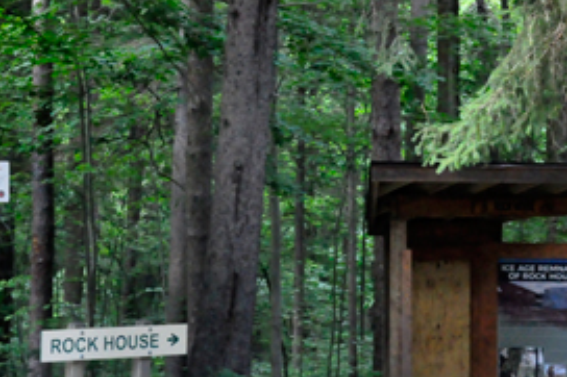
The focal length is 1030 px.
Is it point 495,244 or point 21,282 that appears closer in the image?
point 495,244

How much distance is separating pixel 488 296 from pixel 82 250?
10.6 meters

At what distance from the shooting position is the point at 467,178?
10.4m

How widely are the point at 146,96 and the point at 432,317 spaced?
26.0ft

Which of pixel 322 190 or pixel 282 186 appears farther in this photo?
pixel 322 190

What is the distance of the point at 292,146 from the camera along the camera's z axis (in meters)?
22.0

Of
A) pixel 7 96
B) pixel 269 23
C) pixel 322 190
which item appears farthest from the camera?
pixel 322 190

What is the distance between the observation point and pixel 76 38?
12.4 meters

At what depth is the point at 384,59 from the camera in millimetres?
13233

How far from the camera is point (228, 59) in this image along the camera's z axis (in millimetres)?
10489

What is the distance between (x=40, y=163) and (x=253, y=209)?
521 cm

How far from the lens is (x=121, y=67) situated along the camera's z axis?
1341 cm

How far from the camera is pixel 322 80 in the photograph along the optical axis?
15.1 meters

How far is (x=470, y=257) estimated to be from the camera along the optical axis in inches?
483

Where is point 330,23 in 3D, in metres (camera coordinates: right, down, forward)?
(0.75, -2.63, 16.48)

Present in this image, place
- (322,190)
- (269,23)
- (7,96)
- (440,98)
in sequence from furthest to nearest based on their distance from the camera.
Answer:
(322,190) → (440,98) → (7,96) → (269,23)

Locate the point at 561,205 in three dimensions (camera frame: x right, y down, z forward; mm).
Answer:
(3162, 188, 11858)

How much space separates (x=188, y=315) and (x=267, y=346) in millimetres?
11317

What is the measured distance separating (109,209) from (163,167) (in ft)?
4.87

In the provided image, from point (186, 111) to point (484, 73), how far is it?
6.27m

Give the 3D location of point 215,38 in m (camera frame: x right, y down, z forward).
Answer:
(-0.83, -1.84, 12.62)

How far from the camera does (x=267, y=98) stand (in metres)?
10.5
